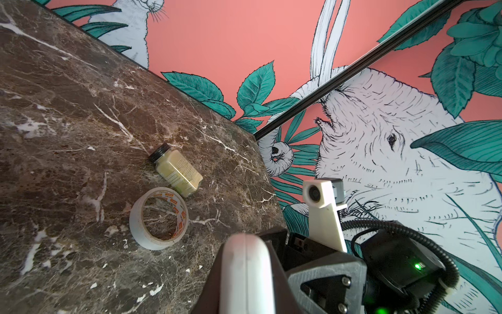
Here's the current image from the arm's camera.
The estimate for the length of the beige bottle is 10.3 cm.
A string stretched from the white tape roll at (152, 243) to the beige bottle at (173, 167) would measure 12.3 cm.
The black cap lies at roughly 33.5 cm from the camera.
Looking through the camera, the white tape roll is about 25.9 cm away.
